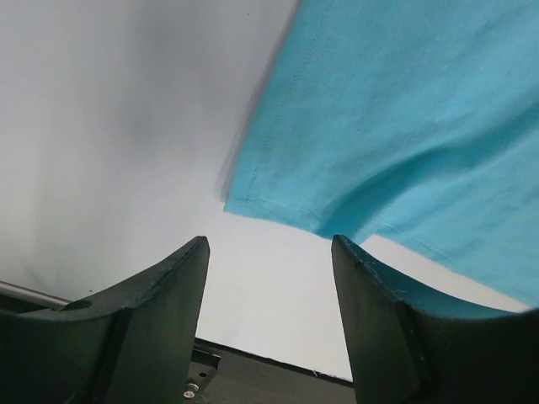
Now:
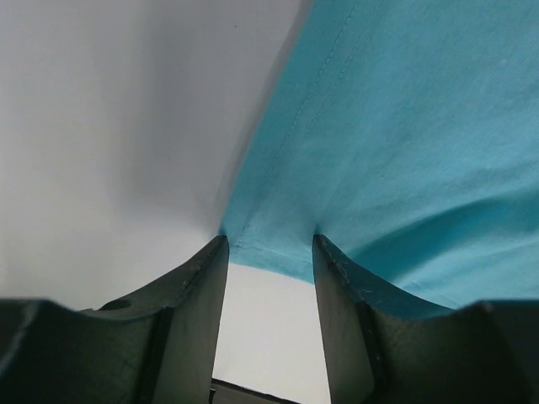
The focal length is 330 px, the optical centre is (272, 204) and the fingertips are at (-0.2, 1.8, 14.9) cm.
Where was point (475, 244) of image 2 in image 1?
[431, 180]
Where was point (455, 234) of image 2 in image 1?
[416, 174]
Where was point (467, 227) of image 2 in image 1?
[425, 169]
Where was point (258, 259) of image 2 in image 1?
[263, 210]
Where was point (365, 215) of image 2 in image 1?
[348, 164]
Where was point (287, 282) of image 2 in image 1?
[287, 231]
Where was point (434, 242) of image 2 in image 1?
[402, 183]
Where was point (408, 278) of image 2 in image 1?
[384, 214]
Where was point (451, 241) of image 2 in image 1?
[414, 180]
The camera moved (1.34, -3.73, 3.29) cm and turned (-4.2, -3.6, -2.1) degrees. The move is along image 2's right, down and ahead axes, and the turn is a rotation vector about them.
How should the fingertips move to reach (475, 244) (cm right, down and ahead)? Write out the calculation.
Match in image 1: (431, 180)
Lens distortion: small
Without the rotation = (431, 180) rotated by (4.2, 3.6, 2.1) degrees = (460, 161)
Disparity in y = 161 - 244 = -83 px
Pixels from centre = 161 - 204 = -43 px
Depth = (focal length * move down - pixels from centre * move ahead) / disparity = (330 * (-3.73) - (-43) * 3.29) / (-83) = (-1230.9 - (-141.47)) / (-83) = -1089.43 / (-83) = 13.1 cm
Right of the camera = (x - centre x) * depth / focal length = (475 - 272) * 13.1 / 330 = 8.1 cm
Down from the camera = (y - centre y) * depth / focal length = (244 - 204) * 13.1 / 330 = 1.6 cm
From the fingertips = (right, down, depth) - fingertips = (8.1, 1.6, 13.1) - (-0.2, 1.8, 14.9) = (8.3, -0.2, -1.8) cm
Between the fingers? no
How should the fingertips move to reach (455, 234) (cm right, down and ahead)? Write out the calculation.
Match in image 1: (416, 174)
Lens distortion: small
Without the rotation = (416, 174) rotated by (4.2, 3.6, 2.1) degrees = (444, 154)
Disparity in y = 154 - 234 = -80 px
Pixels from centre = 154 - 204 = -50 px
Depth = (focal length * move down - pixels from centre * move ahead) / disparity = (330 * (-3.73) - (-50) * 3.29) / (-80) = (-1230.9 - (-164.5)) / (-80) = -1066.4 / (-80) = 13.3 cm
Right of the camera = (x - centre x) * depth / focal length = (455 - 272) * 13.3 / 330 = 7.4 cm
Down from the camera = (y - centre y) * depth / focal length = (234 - 204) * 13.3 / 330 = 1.2 cm
From the fingertips = (right, down, depth) - fingertips = (7.4, 1.2, 13.3) - (-0.2, 1.8, 14.9) = (7.6, -0.6, -1.6) cm
Between the fingers? no
